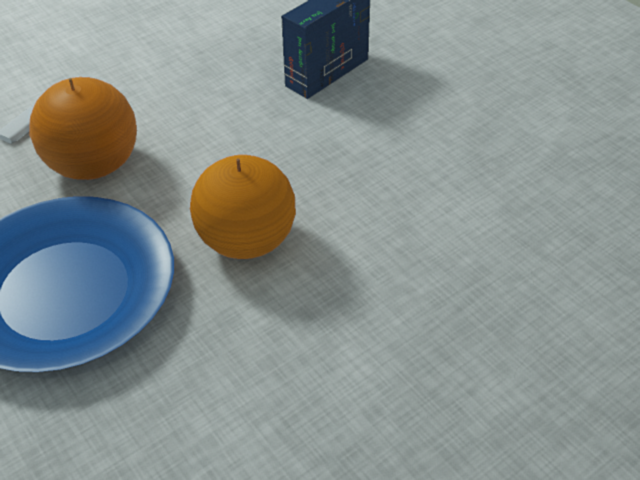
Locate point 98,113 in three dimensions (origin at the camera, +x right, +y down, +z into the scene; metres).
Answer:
(-0.166, -0.095, 0.636)

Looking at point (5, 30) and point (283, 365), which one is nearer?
point (283, 365)

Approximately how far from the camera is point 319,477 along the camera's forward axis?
1.658 ft

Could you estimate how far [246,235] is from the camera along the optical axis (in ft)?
1.91

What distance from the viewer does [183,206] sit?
0.66 meters

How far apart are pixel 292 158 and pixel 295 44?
3.95 inches

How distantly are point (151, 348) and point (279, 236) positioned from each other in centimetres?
11.6

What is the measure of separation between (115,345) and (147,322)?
26 mm

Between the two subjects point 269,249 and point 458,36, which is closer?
point 269,249

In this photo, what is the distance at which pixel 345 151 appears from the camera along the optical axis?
70.5 centimetres

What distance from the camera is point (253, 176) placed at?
0.58m

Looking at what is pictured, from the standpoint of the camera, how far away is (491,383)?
0.55 m

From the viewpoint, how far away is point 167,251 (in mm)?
607

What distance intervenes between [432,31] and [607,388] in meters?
0.41

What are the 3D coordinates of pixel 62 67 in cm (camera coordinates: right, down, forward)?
(-23.9, -16.0, 79.1)

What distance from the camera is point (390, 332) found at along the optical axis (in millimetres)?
577

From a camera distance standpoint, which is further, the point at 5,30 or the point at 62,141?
the point at 5,30

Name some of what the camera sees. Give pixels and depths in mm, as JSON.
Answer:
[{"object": "box", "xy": [323, 42], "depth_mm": 726}]
